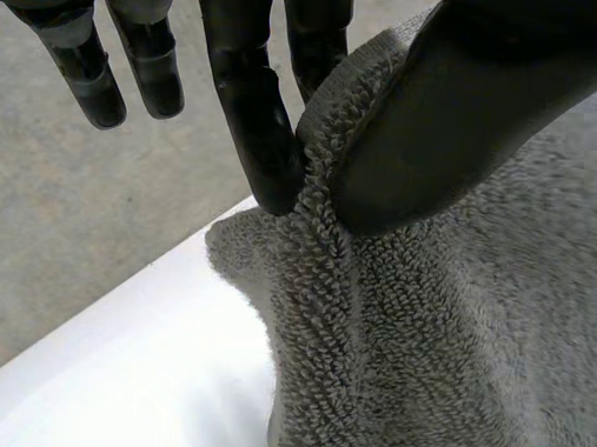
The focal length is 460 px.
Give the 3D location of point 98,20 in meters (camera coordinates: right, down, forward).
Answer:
(-0.265, -0.269, 0.626)

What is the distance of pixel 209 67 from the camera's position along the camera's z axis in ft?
2.315

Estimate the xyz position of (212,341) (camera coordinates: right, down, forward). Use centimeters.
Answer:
(-8.6, 11.9, 45.9)

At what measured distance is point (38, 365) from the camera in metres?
0.601

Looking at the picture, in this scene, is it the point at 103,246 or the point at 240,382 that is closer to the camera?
the point at 240,382

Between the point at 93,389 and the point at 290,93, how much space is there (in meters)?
0.532

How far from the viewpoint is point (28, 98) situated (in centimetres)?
60.9

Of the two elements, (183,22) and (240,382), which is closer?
(240,382)

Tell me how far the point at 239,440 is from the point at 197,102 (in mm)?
519

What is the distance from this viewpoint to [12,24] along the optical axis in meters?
0.585

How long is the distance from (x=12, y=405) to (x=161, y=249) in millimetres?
288

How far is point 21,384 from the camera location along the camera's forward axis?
57.9 cm

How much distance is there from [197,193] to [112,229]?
13.9cm

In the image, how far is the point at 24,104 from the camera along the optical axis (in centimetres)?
60.7

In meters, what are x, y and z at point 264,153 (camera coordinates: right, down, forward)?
(-0.008, -0.017, 0.111)

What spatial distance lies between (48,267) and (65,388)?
0.214 metres

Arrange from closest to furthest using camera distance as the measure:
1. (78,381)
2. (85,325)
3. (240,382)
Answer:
(240,382) < (78,381) < (85,325)

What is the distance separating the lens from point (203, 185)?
0.740 m

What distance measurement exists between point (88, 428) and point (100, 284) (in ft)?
0.992

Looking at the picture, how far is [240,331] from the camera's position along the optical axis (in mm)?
453

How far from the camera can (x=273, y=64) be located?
2.473ft

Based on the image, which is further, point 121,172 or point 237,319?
point 121,172

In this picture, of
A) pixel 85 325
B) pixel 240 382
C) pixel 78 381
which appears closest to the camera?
pixel 240 382
